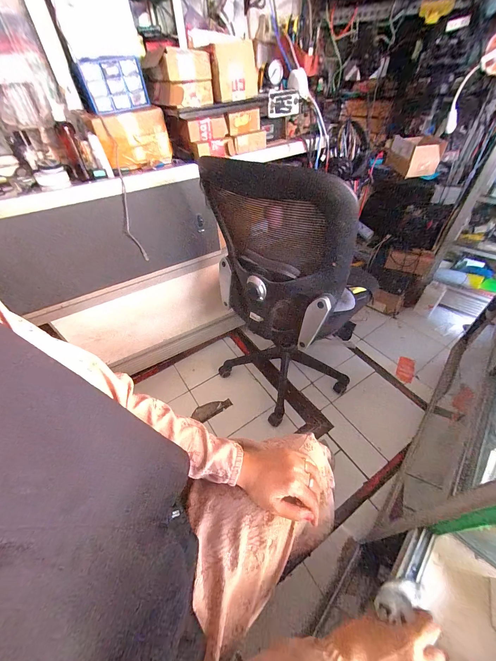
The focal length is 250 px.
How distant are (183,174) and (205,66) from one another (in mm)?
288

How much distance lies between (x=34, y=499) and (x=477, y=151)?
1.59 metres

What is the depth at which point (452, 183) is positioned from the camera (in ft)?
3.62

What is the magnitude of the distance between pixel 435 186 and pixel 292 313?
96.4 centimetres

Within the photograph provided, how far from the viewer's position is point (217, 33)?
2.933 feet

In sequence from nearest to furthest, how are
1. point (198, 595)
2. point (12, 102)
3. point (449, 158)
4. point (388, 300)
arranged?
1. point (198, 595)
2. point (12, 102)
3. point (449, 158)
4. point (388, 300)

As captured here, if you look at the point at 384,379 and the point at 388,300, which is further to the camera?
the point at 388,300

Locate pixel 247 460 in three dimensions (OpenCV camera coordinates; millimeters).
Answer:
(0, 214, 417)

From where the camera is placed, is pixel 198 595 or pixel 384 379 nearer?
pixel 198 595

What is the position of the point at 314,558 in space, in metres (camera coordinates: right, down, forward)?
(0.205, 0.707, 0.788)

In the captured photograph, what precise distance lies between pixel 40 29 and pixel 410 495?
174.2 centimetres

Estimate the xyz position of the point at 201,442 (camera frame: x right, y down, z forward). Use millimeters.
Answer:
(-74, 180, 408)

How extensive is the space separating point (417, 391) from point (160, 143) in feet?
4.68

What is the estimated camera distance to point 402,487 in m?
0.90

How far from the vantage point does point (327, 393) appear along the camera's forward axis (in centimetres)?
117.5

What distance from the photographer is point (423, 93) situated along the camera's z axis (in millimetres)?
1009

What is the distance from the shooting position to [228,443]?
0.41 m

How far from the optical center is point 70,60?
0.69 meters

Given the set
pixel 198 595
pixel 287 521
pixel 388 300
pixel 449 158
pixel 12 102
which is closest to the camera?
pixel 198 595

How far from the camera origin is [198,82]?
752mm

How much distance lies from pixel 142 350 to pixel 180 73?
39.36 inches

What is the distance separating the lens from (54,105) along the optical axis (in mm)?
653

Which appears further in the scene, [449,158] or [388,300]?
[388,300]
